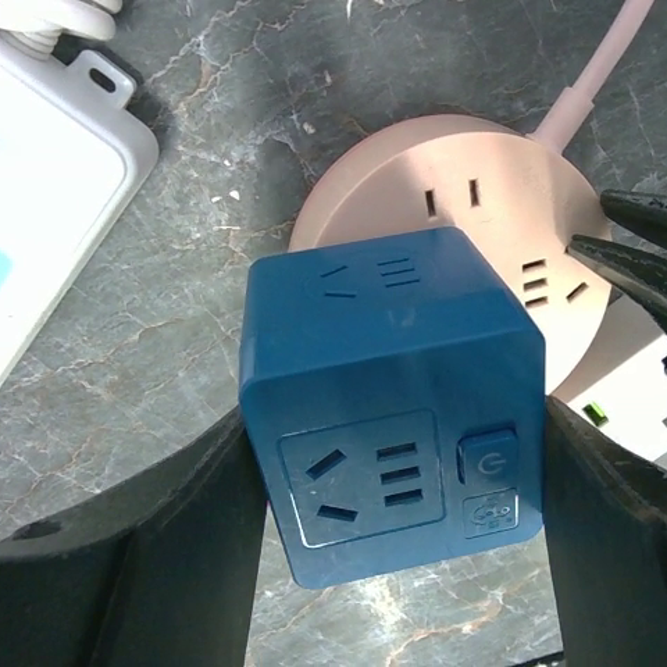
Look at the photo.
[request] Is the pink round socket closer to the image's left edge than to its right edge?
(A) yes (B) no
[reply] (B)
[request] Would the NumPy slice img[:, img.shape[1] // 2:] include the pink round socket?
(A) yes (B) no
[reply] (A)
